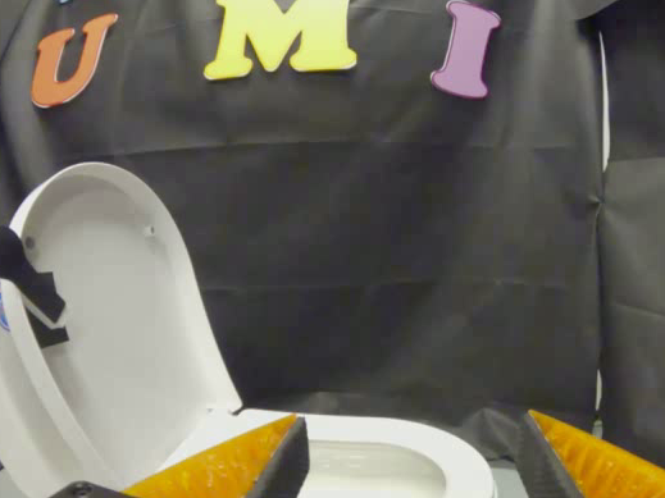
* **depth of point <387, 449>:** 19.4 inches.
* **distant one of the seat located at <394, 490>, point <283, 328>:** Point <283, 328>.
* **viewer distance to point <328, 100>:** 37.7 inches.
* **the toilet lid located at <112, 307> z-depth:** 19.2 inches.
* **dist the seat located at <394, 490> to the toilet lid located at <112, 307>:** 18.7 inches.
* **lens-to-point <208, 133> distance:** 39.0 inches.
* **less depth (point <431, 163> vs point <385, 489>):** Point <385, 489>.
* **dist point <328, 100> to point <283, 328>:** 26.8 inches.
